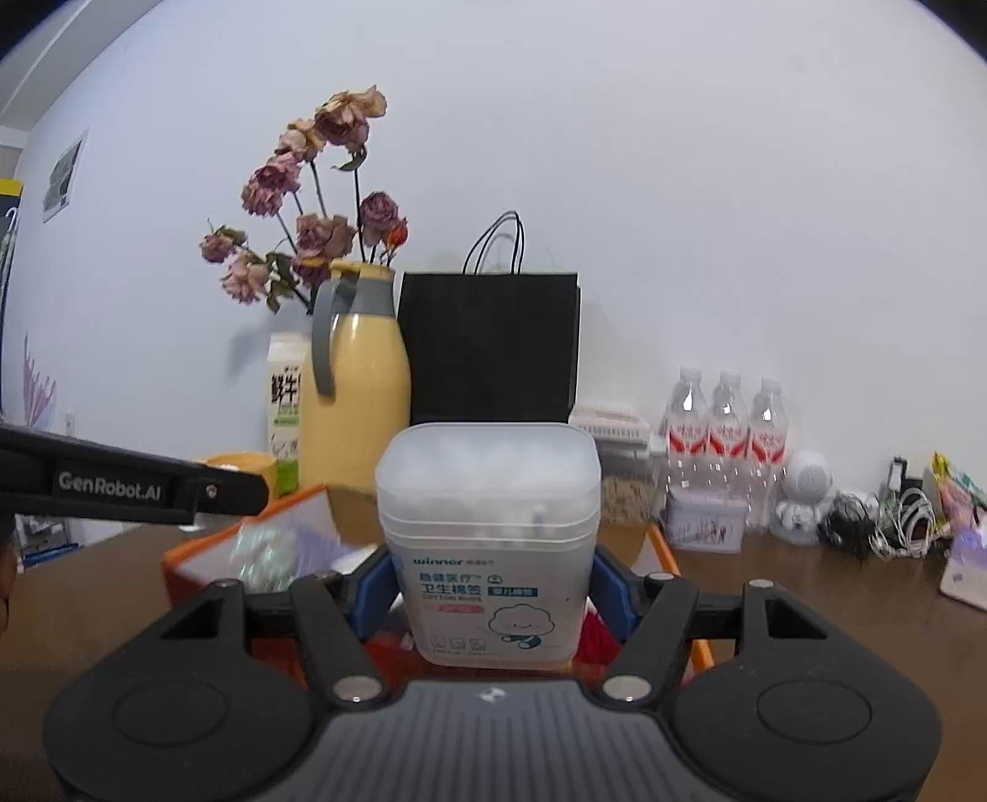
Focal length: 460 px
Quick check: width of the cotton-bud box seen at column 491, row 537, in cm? Roughly 5.3cm.
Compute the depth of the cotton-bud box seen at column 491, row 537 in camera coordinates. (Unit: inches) Roughly 4.4in.
